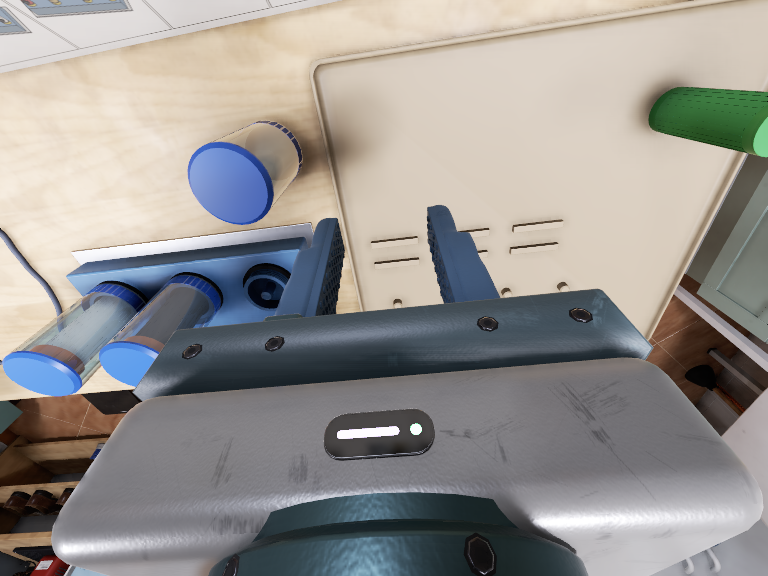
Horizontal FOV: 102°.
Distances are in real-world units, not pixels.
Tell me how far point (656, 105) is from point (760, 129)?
9.6cm

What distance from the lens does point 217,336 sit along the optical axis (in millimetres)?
79

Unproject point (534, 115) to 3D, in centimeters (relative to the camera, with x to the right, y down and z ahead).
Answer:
(13.8, -15.8, 28.5)

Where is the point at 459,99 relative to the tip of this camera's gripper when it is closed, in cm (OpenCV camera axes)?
(6.7, -13.8, 11.6)

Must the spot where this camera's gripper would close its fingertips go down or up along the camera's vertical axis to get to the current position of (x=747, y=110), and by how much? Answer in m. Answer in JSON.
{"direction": "up", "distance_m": 0.089}

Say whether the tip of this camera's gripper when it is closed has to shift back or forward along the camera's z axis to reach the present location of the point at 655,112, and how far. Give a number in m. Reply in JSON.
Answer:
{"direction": "forward", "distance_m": 0.117}

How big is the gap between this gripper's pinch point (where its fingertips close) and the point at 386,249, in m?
0.204

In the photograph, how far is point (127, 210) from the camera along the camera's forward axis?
0.340 metres

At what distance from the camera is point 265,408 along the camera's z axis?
0.060m

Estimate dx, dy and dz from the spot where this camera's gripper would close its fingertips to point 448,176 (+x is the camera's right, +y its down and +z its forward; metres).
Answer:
(0.066, -0.083, 0.155)

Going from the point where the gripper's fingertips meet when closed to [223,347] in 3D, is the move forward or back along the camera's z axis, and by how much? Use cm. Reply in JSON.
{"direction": "back", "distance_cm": 8.5}

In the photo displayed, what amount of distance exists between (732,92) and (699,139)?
0.032m

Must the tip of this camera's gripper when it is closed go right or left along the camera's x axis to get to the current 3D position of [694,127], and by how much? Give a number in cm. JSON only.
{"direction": "right", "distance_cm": 24.4}

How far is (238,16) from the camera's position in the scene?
0.787 feet

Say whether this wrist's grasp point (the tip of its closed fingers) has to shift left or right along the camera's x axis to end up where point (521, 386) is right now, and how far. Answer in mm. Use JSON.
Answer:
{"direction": "right", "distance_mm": 25}

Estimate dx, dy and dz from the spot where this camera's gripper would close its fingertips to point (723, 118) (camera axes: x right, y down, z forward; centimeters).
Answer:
(24.3, -9.1, 6.2)

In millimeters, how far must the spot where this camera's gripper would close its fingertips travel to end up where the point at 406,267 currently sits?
219

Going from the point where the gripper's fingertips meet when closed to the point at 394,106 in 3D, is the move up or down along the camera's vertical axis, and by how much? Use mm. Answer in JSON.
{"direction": "up", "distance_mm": 133}

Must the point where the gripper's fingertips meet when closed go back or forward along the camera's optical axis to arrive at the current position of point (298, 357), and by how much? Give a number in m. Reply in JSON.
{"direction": "back", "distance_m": 0.091}

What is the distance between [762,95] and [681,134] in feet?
0.173
